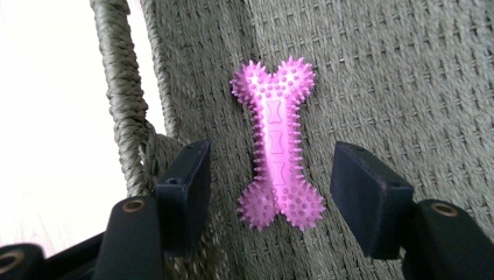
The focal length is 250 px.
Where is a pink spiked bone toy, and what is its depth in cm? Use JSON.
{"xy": [273, 93], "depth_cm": 17.0}
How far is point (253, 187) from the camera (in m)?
0.174
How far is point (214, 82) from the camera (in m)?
0.203
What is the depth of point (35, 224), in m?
0.222
